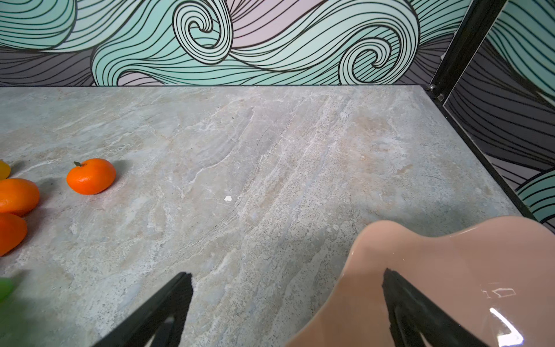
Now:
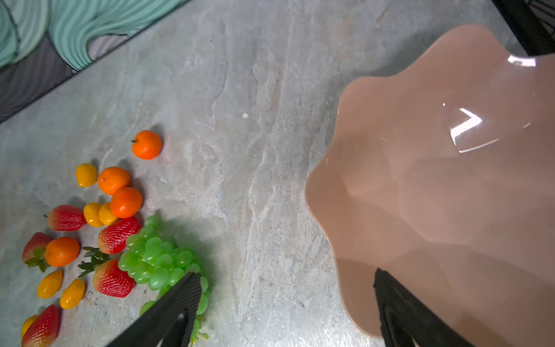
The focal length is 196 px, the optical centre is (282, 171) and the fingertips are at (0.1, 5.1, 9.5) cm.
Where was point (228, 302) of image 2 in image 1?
out of view
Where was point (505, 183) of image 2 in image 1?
out of view
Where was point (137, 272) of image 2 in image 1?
out of view
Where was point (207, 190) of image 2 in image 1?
[117, 275]
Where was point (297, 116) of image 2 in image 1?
[289, 229]
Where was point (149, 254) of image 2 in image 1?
out of view
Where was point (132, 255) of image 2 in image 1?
out of view
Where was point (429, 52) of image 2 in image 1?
[476, 230]
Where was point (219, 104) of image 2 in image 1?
[206, 173]
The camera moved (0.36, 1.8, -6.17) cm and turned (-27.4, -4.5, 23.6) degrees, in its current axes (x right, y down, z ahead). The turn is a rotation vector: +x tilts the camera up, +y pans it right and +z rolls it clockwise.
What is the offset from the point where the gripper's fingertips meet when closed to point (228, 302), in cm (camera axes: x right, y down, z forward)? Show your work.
Match in image 1: out of view, so can't triangulate
Estimated depth ≈ 24.4 cm
Right of the camera ≈ -6.7 cm
Down from the camera ≈ 15.2 cm
Offset = (right, down, depth) - fingertips = (-6.7, 15.2, 24.4) - (0.1, 5.1, 9.5) = (-6.8, 10.1, 14.9) cm
Between the fingers? no
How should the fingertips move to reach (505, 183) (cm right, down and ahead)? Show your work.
Match in image 1: out of view, so can't triangulate
Estimated depth ≈ 19.0 cm
Right of the camera ≈ 21.8 cm
Down from the camera ≈ 1.1 cm
Offset = (right, down, depth) - fingertips = (21.8, 1.1, 19.0) - (0.1, 5.1, 9.5) = (21.7, -4.0, 9.5) cm
Between the fingers? no
